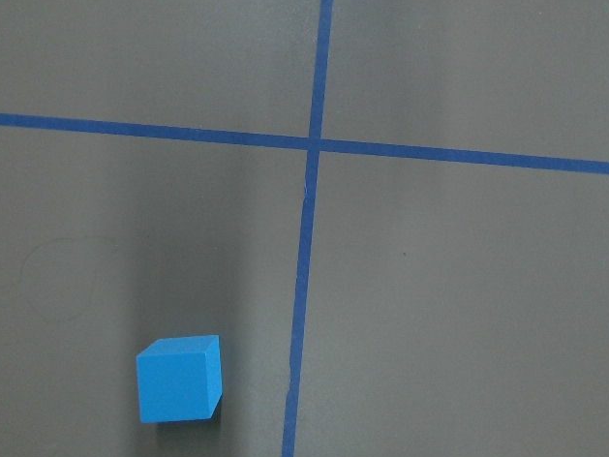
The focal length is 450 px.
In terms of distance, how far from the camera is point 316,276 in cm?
37.1

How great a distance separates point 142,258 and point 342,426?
0.216 meters

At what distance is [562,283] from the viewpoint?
37.7 centimetres

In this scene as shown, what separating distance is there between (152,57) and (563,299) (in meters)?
0.398

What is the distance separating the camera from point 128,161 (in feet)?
1.201

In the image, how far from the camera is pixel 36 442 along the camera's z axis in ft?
1.194

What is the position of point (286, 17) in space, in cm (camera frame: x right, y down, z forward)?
(-1.5, -17.5, 37.0)

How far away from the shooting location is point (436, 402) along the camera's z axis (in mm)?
374

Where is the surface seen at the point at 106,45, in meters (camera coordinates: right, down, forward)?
(-0.162, -0.150, 0.365)

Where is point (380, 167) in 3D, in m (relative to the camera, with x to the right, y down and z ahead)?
(0.064, -0.050, 0.372)

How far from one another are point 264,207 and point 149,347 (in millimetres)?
141

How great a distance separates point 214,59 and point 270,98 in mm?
56

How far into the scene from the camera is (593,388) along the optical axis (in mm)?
378

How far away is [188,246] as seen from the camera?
368 mm

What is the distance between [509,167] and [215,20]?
274mm

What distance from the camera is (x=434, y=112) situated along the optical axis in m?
0.374

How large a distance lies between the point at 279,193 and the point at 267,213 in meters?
0.019

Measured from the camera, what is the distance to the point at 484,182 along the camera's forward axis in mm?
375
